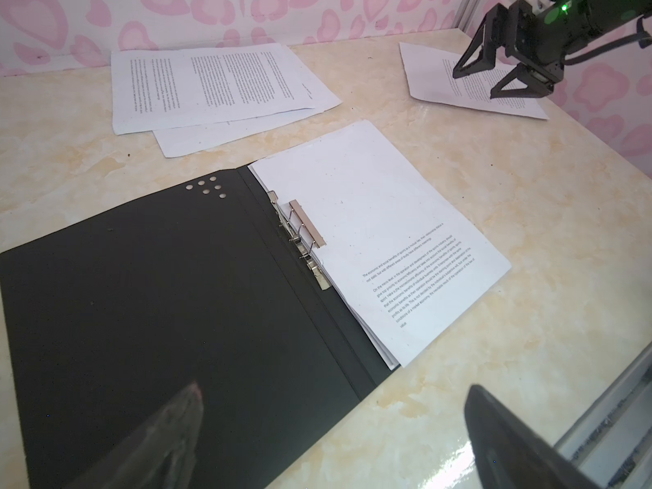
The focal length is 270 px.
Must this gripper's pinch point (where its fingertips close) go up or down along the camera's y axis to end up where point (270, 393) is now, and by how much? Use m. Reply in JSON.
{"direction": "down", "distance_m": 0.073}

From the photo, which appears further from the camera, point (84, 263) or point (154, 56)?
point (154, 56)

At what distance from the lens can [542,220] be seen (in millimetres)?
403

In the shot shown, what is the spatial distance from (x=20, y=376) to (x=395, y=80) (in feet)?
2.147

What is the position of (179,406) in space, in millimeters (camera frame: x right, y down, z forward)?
(-44, 45, 83)

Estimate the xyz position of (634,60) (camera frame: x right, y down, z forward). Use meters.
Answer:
(0.584, -0.325, 0.508)

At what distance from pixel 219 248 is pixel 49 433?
0.615ft

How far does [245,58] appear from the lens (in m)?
0.513

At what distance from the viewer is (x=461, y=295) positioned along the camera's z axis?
31.9 centimetres

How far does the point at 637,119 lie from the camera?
1.728ft

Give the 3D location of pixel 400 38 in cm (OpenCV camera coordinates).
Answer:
(18.0, -46.4, 65.6)

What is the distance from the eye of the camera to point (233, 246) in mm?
312

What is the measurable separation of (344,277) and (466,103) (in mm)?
456

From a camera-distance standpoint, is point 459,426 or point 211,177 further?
point 211,177

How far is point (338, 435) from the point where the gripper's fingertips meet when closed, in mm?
179

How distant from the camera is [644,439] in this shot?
268 mm

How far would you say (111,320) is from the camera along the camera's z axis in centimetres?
25.9

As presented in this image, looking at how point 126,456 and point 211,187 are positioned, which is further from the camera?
point 211,187

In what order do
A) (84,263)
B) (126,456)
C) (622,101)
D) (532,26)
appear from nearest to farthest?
1. (126,456)
2. (84,263)
3. (532,26)
4. (622,101)

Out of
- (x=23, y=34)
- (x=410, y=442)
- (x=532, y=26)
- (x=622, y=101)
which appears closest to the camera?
(x=410, y=442)

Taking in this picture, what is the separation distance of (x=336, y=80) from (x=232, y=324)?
0.459 metres

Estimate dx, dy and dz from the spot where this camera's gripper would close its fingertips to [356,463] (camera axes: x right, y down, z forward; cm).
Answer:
(2.5, 12.1, 13.7)

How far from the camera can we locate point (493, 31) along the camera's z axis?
0.346 m

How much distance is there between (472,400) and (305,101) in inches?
18.94

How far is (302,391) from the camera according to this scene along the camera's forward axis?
0.248m

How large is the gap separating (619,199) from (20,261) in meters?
0.820

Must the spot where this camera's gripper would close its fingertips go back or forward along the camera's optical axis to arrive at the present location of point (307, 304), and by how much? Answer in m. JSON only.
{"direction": "forward", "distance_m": 0.196}
